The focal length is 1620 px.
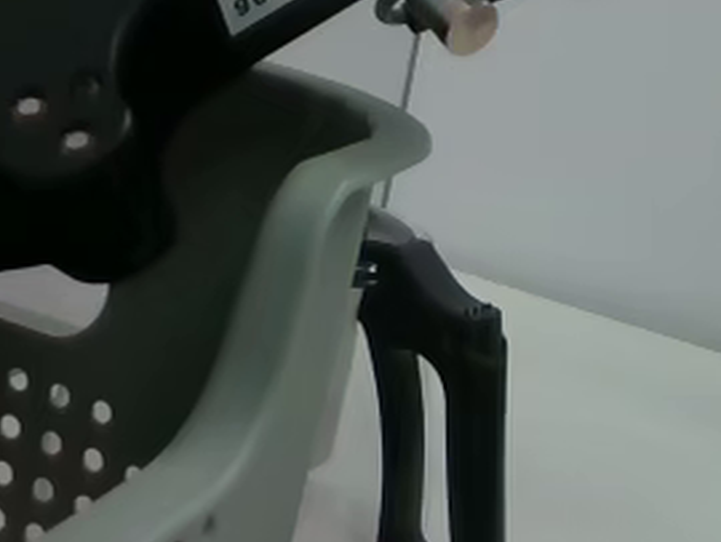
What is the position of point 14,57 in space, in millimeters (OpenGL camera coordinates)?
(-47, 29, -230)

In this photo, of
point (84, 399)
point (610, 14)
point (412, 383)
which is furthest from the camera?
point (610, 14)

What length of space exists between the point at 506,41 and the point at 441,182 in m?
0.088

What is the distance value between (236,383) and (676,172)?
0.666 metres

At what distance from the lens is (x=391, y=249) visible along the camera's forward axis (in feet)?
1.565

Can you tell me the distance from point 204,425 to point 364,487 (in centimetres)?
38.2

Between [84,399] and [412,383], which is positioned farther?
[412,383]

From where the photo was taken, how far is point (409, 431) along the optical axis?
0.485m

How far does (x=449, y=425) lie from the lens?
0.474m

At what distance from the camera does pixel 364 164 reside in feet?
0.775

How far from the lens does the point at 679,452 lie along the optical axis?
0.700 m

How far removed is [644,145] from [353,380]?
254 mm

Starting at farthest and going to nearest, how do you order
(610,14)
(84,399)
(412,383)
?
1. (610,14)
2. (412,383)
3. (84,399)

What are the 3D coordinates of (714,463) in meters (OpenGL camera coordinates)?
(0.153, -0.084, -0.693)

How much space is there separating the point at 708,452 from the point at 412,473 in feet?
0.847

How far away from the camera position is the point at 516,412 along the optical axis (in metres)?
0.712

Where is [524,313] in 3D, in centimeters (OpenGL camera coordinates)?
(8.7, -2.3, -85.8)

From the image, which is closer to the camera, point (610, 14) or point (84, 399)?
point (84, 399)

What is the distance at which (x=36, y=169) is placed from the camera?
0.730ft

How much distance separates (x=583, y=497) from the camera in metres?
0.633

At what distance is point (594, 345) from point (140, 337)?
0.531 meters

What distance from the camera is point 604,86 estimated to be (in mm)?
860
